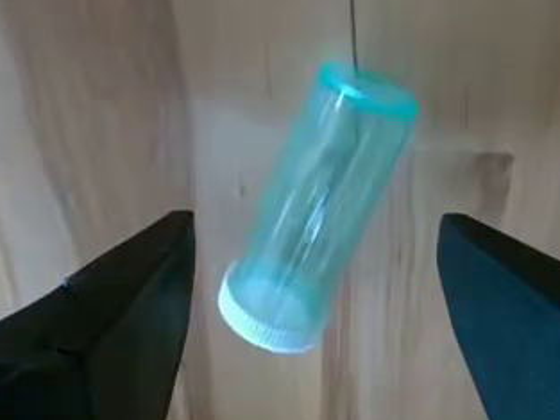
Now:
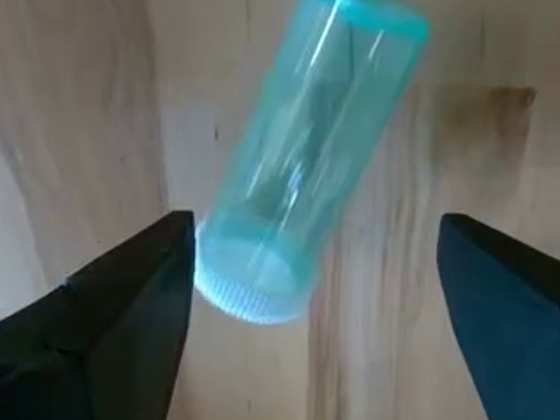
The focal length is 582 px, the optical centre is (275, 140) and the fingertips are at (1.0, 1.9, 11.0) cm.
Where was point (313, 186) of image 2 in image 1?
[324, 237]
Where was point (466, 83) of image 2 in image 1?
[454, 148]
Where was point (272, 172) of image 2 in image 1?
[290, 224]
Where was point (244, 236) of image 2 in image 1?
[266, 279]
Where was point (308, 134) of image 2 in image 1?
[320, 193]
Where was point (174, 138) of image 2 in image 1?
[206, 194]
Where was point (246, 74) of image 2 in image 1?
[268, 141]
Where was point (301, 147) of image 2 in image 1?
[313, 203]
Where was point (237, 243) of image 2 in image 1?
[260, 285]
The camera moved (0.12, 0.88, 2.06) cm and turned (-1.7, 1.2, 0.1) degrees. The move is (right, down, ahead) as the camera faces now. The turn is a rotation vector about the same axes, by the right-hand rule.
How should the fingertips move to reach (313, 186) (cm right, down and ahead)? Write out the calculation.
In image 1: (324, 237)
Lens distortion: small
Without the rotation = (324, 237) rotated by (1.7, -1.2, -0.1) degrees = (312, 219)
Parallax in y = 219 - 186 = 33 px
Pixels from centre = 219 - 140 = 79 px
Depth = (focal length × move down - pixels from centre × move ahead) / parallax = (582 × 0.88 - 79 × 2.06) / 33 = (512.16 - 162.74) / 33 = 349.42 / 33 = 10.6 cm
Right of the camera = (x - centre x) × depth / focal length = (313 - 275) × 10.6 / 582 = 0.7 cm
Down from the camera = (y - centre y) × depth / focal length = (186 - 140) × 10.6 / 582 = 0.8 cm
From the fingertips = (right, down, depth) - fingertips = (0.7, 0.8, 10.6) - (1.0, 1.9, 11.0) = (-0.3, -1.1, -0.4) cm
Is that point where the fingertips would close? maybe
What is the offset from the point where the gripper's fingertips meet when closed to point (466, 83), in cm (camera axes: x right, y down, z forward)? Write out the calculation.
In image 1: (454, 148)
Lens distortion: small
Without the rotation = (454, 148) rotated by (1.7, -1.2, -0.1) degrees = (441, 130)
Parallax in y = 130 - 83 = 47 px
Pixels from centre = 130 - 140 = -10 px
Depth = (focal length × move down - pixels from centre × move ahead) / parallax = (582 × 0.88 - (-10) × 2.06) / 47 = (512.16 - (-20.6)) / 47 = 532.76 / 47 = 11.3 cm
Right of the camera = (x - centre x) × depth / focal length = (466 - 275) × 11.3 / 582 = 3.7 cm
Down from the camera = (y - centre y) × depth / focal length = (83 - 140) × 11.3 / 582 = -1.1 cm
From the fingertips = (right, down, depth) - fingertips = (3.7, -1.1, 11.3) - (1.0, 1.9, 11.0) = (2.7, -3.0, 0.3) cm
Is that point where the fingertips would close? no
